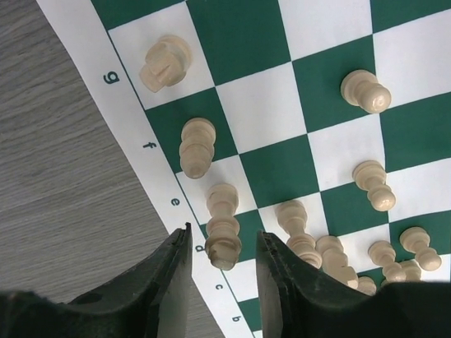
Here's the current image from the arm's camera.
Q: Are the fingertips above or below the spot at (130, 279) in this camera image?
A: In the camera image, the fingertips are above the spot at (130, 279).
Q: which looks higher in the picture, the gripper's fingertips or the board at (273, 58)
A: In the picture, the board at (273, 58) appears higher than the gripper's fingertips.
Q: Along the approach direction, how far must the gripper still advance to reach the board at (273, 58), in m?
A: Estimated 0.061 m.
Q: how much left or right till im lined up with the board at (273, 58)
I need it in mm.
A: 22 mm to the right.
